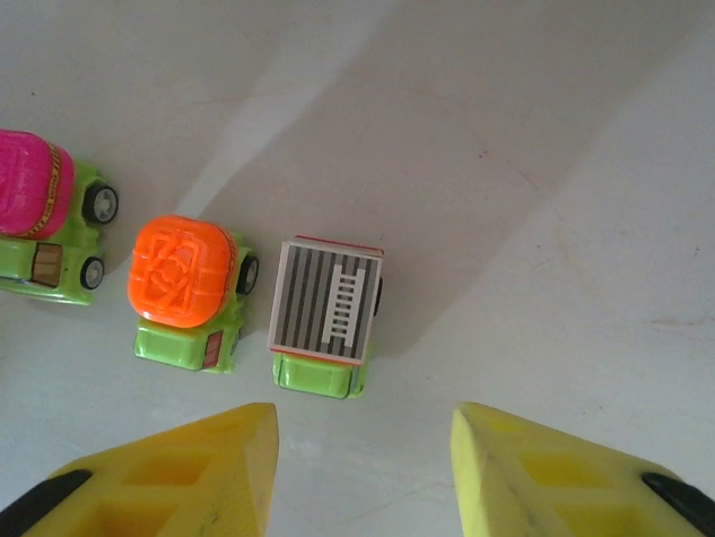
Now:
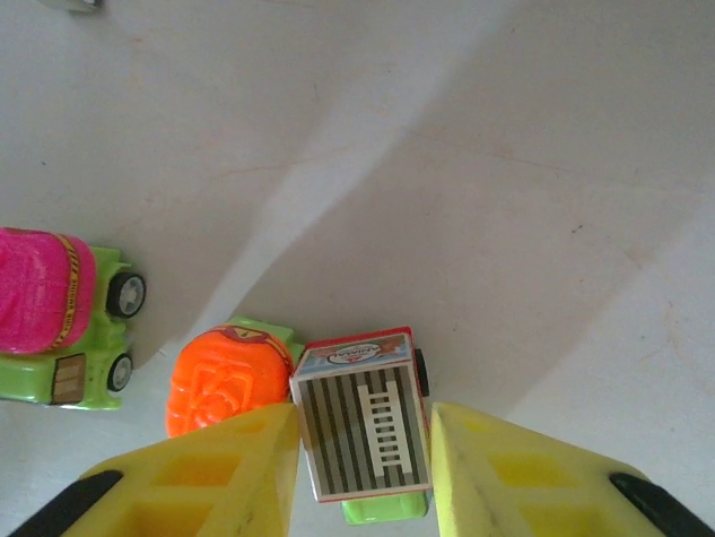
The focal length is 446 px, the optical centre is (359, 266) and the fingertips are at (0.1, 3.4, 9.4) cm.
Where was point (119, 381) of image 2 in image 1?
[91, 281]
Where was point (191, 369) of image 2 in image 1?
[149, 238]
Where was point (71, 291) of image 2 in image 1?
[52, 183]
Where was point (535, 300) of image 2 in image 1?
[449, 213]
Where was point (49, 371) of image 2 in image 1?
[30, 251]
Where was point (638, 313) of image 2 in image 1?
[534, 226]
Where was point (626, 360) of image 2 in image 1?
[525, 265]
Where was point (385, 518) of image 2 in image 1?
[311, 388]
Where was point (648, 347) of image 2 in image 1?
[543, 255]
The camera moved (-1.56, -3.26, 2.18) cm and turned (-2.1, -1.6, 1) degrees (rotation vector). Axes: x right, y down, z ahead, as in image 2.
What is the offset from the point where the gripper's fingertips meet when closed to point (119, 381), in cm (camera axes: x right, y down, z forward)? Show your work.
Match in image 1: (91, 281)
Lens distortion: small
With the camera's turn undone = (91, 281) rotated by (2.1, 1.6, -1) degrees = (108, 269)
Shift in y = 269 − 381 = -112 px
Pixels from centre = 269 − 266 = 3 px
Depth = (focal length × move down − pixels from centre × move ahead) ÷ shift = (446 × (-3.26) − 3 × 2.18) ÷ (-112) = (-1453.96 − 6.54) ÷ (-112) = -1460.5 ÷ (-112) = 13.0 cm
Right of the camera = (x − centre x) × depth ÷ focal length = (119 − 359) × 13.0 ÷ 446 = -7.0 cm
Down from the camera = (y − centre y) × depth ÷ focal length = (381 − 266) × 13.0 ÷ 446 = 3.4 cm
Offset = (right, down, depth) − fingertips = (-7.0, 3.4, 13.0) − (0.1, 3.4, 9.4) = (-7.1, 0.0, 3.6) cm
Between the fingers? no
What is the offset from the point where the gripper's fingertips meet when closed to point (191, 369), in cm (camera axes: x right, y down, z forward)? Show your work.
Match in image 1: (149, 238)
Lens distortion: small
With the camera's turn undone = (149, 238) rotated by (2.1, 1.6, -1) degrees = (163, 226)
Shift in y = 226 − 369 = -143 px
Pixels from centre = 226 − 266 = -40 px
Depth = (focal length × move down − pixels from centre × move ahead) ÷ shift = (446 × (-3.26) − (-40) × 2.18) ÷ (-143) = (-1453.96 − (-87.2)) ÷ (-143) = -1366.76 ÷ (-143) = 9.6 cm
Right of the camera = (x − centre x) × depth ÷ focal length = (191 − 359) × 9.6 ÷ 446 = -3.6 cm
Down from the camera = (y − centre y) × depth ÷ focal length = (369 − 266) × 9.6 ÷ 446 = 2.2 cm
Offset = (right, down, depth) − fingertips = (-3.6, 2.2, 9.6) − (0.1, 3.4, 9.4) = (-3.7, -1.2, 0.2) cm
Between the fingers? maybe
